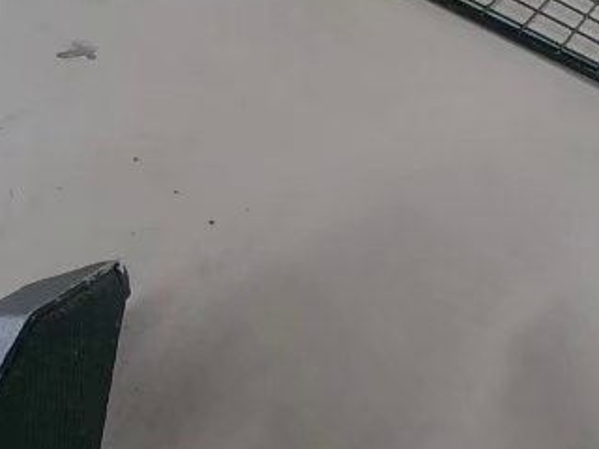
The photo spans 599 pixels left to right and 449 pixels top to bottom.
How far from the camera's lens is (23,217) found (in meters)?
0.13

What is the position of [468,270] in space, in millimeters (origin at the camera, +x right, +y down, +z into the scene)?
(34, 9, 146)

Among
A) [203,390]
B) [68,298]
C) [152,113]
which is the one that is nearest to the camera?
[68,298]

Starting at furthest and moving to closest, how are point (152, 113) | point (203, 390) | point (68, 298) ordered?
point (152, 113), point (203, 390), point (68, 298)

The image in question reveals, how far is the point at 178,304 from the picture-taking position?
128 mm

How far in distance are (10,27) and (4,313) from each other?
0.11m

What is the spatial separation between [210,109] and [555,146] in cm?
8.4

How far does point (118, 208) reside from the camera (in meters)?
0.14

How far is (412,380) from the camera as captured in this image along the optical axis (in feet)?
0.42

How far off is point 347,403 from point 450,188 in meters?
0.06

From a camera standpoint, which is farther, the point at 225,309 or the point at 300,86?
the point at 300,86

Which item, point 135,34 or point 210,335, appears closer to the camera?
point 210,335

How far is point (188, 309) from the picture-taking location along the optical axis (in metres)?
0.13

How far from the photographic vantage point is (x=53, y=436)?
7.8cm

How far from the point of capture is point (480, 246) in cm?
15.0

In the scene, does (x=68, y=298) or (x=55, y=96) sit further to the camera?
(x=55, y=96)

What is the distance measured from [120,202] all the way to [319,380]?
50 millimetres

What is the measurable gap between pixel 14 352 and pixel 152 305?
0.06m

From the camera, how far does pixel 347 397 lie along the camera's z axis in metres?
0.12

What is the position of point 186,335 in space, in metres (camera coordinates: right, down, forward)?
(-0.019, 0.018, 0.124)

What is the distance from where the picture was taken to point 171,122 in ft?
0.51

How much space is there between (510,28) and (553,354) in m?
0.11

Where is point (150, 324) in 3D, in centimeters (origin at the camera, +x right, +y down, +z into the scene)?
(-2.5, 1.7, 12.4)
